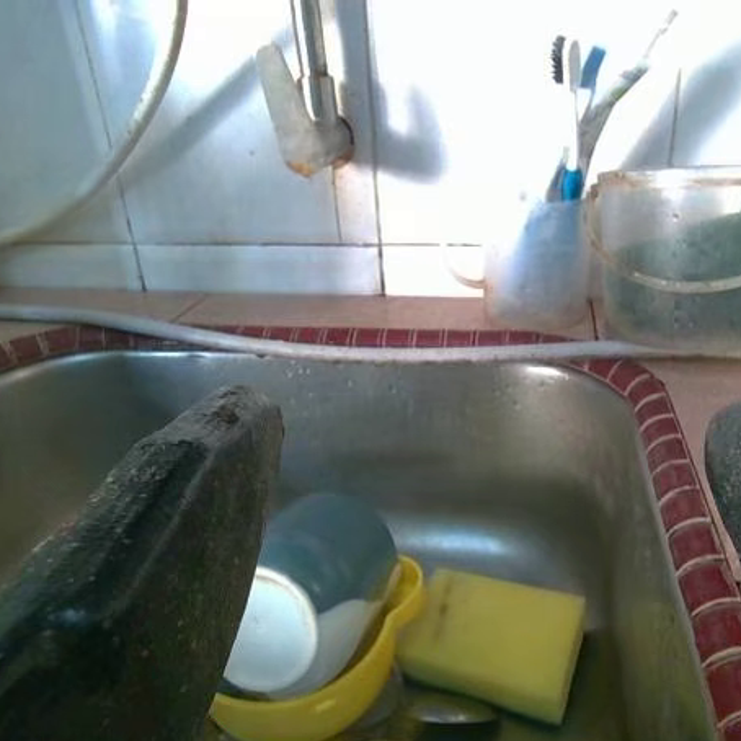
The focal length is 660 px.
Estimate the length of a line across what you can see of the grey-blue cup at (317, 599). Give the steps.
Actual size ≈ 10.2 cm
Opposite edges: (289, 696), (347, 497)
Size in the image = √((347 - 289)² + (696 - 497)²) = 207 px
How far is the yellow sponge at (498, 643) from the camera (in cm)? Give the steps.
Actual size ≈ 8.7 cm
Opposite edges: (412, 622), (575, 662)
Size in the image = √((575 - 412)² + (662 - 622)²) = 168 px
Distance = focal length × actual size / size in the image = 660 × 8.7 / 168 = 34.2 cm
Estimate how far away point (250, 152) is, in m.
0.438
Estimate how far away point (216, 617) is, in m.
0.075
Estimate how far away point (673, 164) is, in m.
0.403
